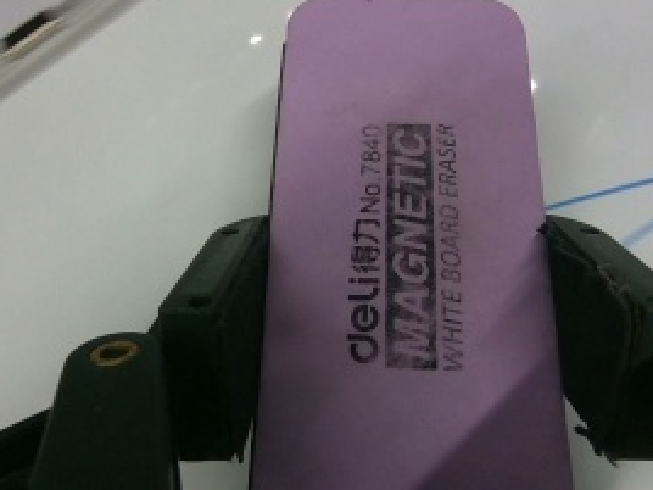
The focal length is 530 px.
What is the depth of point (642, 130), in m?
0.129
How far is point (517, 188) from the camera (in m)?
0.088
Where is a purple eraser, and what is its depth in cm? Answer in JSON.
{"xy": [412, 440], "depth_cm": 7.6}
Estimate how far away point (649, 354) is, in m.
0.066
